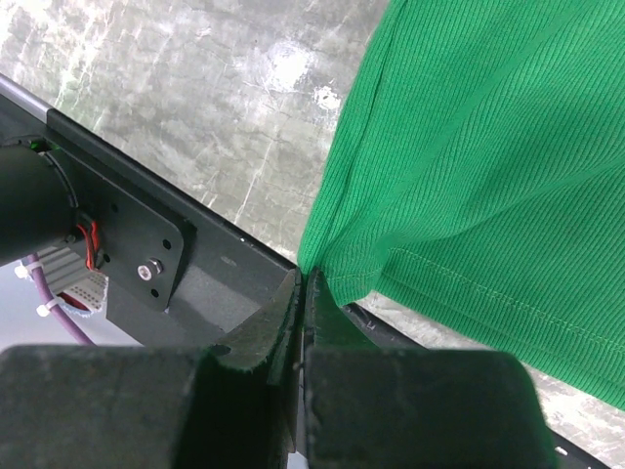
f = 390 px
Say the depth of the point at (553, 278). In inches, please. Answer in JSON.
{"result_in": 5.9}

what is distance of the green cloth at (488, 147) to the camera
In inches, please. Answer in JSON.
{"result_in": 5.5}

